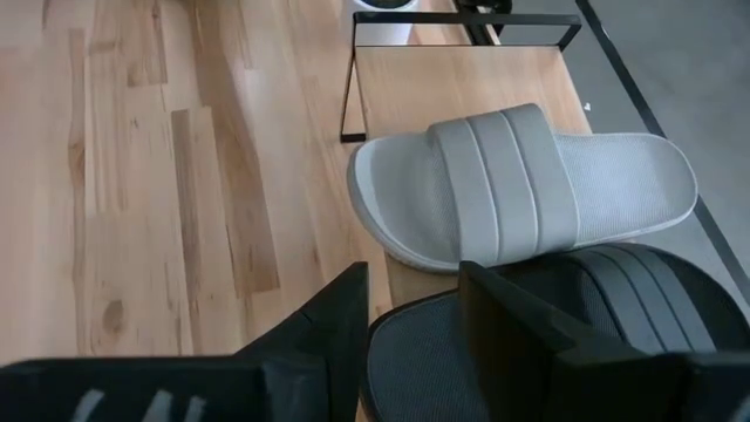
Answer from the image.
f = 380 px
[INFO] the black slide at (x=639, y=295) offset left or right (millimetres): right: 141
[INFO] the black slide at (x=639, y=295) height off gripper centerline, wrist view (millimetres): down: 69
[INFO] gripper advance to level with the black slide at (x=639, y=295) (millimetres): 96
